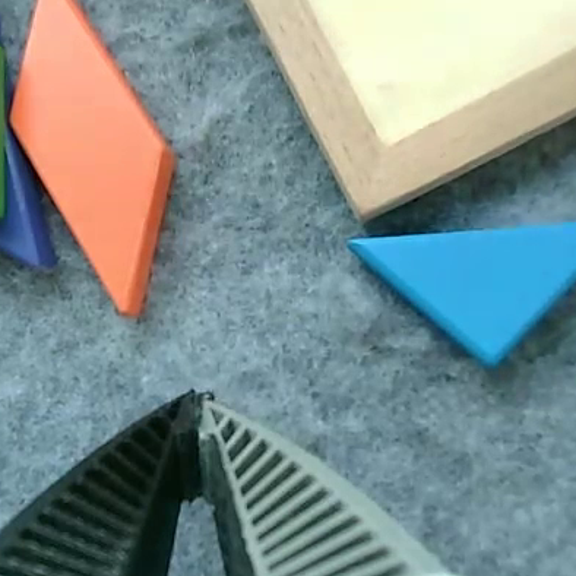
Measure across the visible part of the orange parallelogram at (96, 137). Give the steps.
Actual size: about 2.5 cm
Endpoints: (35, 175), (144, 109)
Apparent size = sqrt((144 - 35)^2 + (175 - 109)^2) = 127 px
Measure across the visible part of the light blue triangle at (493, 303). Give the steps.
Actual size: about 2.3 cm
Endpoints: (488, 229), (498, 363)
Apparent size = sqrt((498 - 488)^2 + (363 - 229)^2) = 134 px
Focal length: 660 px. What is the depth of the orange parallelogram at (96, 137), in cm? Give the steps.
Depth = focal length * actual size / apparent size = 660 * 2.5 / 127 = 13.0 cm
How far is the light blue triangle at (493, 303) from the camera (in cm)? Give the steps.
Depth = focal length * actual size / apparent size = 660 * 2.3 / 134 = 11.3 cm
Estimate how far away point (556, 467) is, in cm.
11.7
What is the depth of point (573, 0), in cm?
11.8
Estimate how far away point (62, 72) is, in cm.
13.1
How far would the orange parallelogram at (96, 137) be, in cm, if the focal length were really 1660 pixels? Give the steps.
Depth = focal length * actual size / apparent size = 1660 * 2.5 / 127 = 32.7 cm
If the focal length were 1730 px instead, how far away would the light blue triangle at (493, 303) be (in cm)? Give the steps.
Depth = focal length * actual size / apparent size = 1730 * 2.3 / 134 = 29.7 cm
